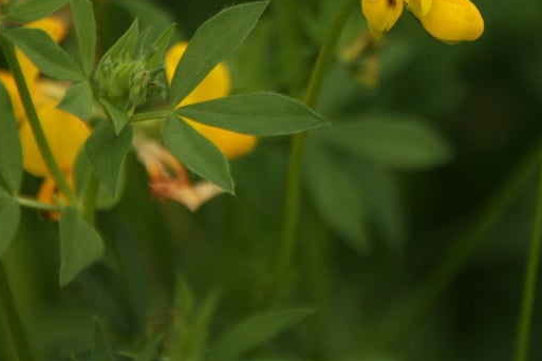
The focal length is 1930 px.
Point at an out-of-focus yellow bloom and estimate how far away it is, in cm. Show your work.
Position in the image: (205, 94)
Opposite edges: (175, 44), (241, 154)
Apparent size = √((241 - 175)² + (154 - 44)²) = 128 px
Actual size ≈ 1.3 cm
Distance = focal length · actual size / apparent size = 1930 · 1.3 / 128 = 19.6 cm
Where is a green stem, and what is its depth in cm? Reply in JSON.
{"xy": [300, 148], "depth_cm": 19.5}
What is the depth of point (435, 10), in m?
0.17
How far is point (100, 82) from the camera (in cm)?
17.7
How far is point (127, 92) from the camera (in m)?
0.18
